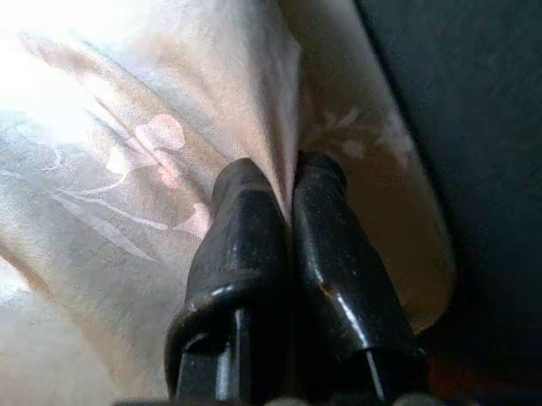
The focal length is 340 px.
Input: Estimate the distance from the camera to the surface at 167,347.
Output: 2.5 inches
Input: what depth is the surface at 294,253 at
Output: 2.5 inches
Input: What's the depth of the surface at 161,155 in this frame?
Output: 4.1 inches
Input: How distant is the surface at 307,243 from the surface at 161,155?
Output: 2.4 inches
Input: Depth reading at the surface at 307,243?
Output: 2.4 inches
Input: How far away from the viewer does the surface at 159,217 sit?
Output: 3.8 inches
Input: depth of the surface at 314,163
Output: 3.0 inches
